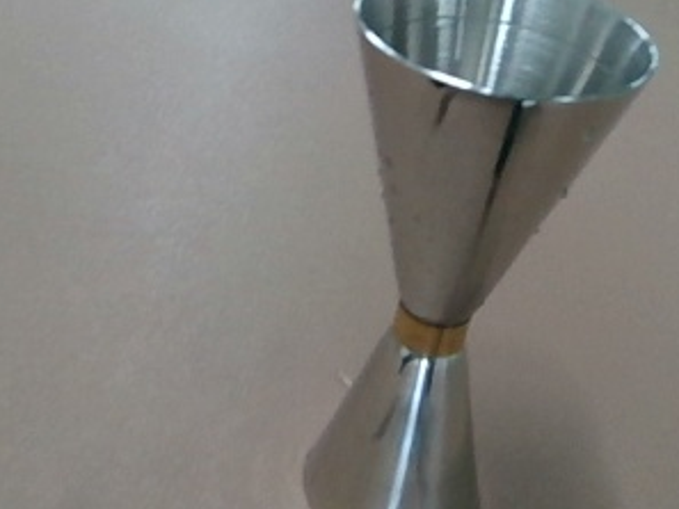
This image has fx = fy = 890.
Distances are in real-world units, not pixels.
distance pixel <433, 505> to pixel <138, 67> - 9.2 in
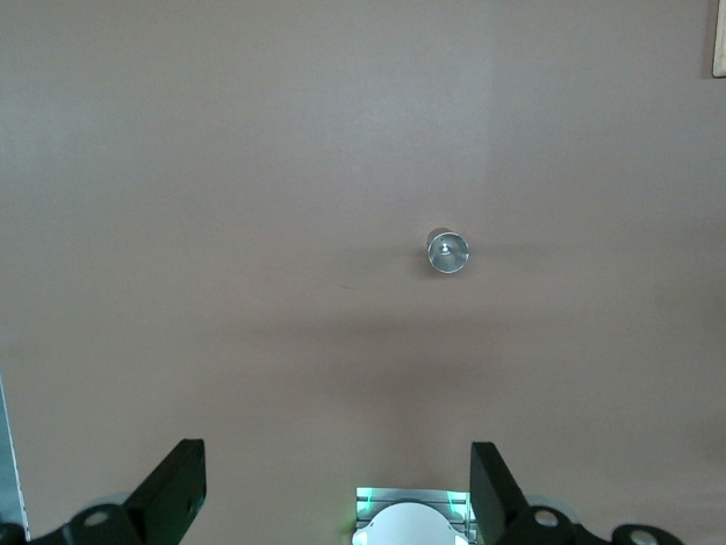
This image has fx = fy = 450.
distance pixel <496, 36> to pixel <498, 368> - 18.2 in
